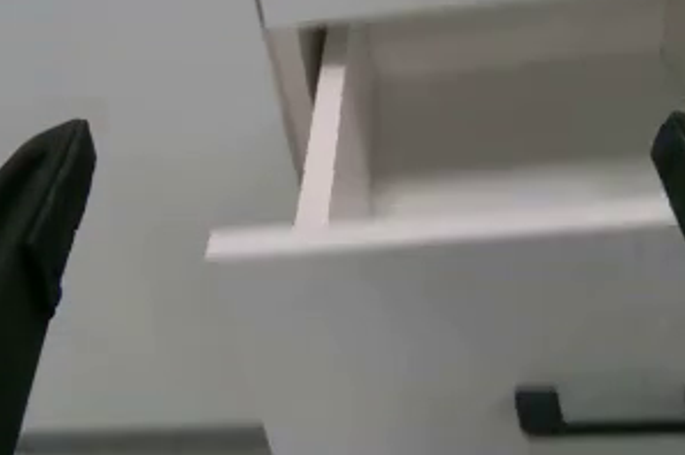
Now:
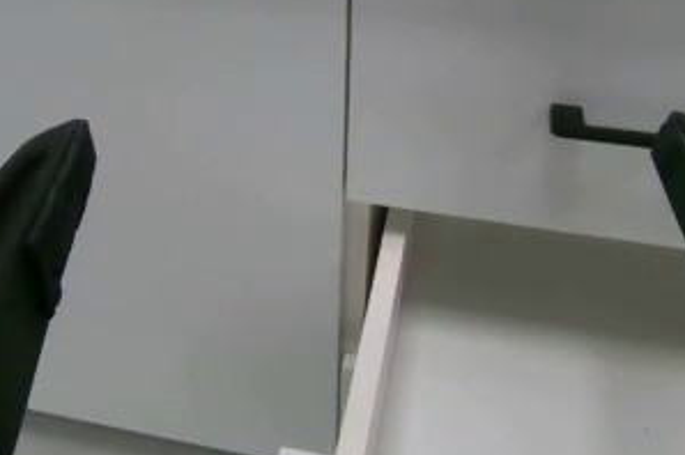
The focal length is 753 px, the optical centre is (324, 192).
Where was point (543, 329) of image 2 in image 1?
[535, 166]
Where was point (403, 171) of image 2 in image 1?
out of view
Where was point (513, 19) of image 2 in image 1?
out of view
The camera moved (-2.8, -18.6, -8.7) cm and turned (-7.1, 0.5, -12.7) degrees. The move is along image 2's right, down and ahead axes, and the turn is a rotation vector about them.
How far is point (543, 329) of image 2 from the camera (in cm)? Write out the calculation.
Match in image 1: (535, 166)
Lens distortion: small
With the camera's turn undone = (535, 166) rotated by (7.1, -0.5, 12.7) degrees = (541, 120)
Parallax in y = 120 - 329 = -209 px
Pixels from centre = 120 - 192 = -72 px
Depth = (focal length * move down - pixels from centre * move ahead) / parallax = (753 * (-18.6) - (-72) * (-8.7)) / (-209) = (-14005.8 - 626.4) / (-209) = -14632.2 / (-209) = 70.0 cm
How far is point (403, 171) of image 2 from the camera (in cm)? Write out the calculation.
Match in image 1: out of view, so can't triangulate
Estimated depth ≈ 54.4 cm
